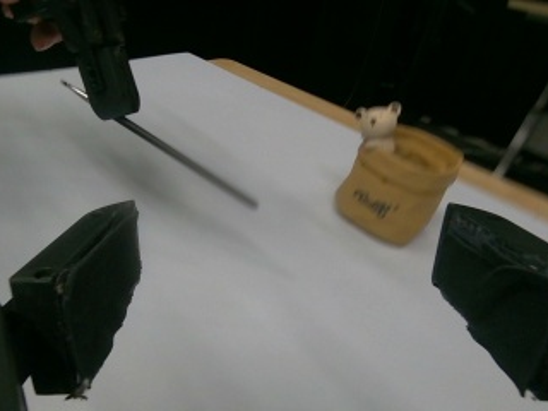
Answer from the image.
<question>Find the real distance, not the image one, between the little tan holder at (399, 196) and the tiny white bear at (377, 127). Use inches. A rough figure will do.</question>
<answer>2 inches.</answer>
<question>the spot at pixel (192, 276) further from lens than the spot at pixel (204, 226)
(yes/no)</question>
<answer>No.</answer>
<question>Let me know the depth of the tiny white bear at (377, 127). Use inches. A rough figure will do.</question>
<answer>11 inches.</answer>
